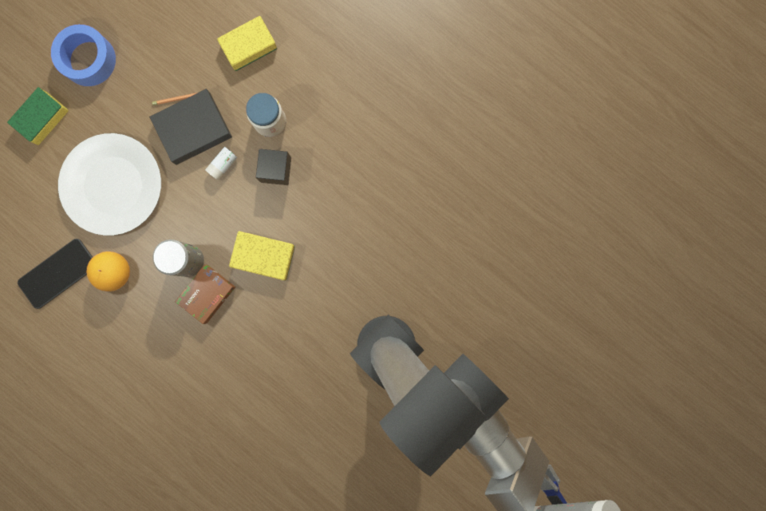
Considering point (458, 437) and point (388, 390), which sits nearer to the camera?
point (458, 437)

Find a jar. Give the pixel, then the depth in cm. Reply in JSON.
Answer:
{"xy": [266, 114], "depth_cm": 129.9}

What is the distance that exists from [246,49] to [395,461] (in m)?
0.877

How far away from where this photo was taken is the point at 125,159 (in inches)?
54.50

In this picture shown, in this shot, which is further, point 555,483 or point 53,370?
point 53,370

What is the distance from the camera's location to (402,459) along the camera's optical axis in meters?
1.352

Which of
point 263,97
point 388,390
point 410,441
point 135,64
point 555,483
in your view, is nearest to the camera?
point 410,441

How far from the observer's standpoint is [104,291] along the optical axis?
1.329 m

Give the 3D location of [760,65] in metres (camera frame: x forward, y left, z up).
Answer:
(1.404, -0.781, 0.393)

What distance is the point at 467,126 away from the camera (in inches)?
54.90

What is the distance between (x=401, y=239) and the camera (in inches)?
54.32

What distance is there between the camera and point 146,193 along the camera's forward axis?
1375 millimetres

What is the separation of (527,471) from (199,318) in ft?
2.308

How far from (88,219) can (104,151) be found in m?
0.142

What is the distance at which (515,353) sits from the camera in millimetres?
1366

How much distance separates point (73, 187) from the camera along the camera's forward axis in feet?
4.504

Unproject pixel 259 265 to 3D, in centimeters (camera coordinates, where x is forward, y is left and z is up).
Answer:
(134.4, 24.4, -2.0)

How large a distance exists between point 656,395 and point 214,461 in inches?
35.15
